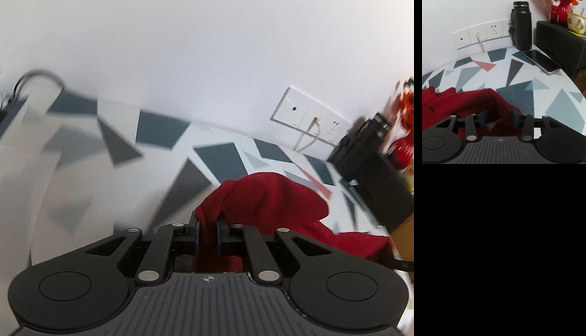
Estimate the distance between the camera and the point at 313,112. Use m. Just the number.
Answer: 0.451
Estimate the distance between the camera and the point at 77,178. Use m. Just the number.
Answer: 0.216
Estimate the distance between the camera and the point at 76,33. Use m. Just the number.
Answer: 0.253
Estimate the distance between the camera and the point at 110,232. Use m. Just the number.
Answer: 0.189
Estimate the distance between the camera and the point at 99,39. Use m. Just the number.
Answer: 0.275
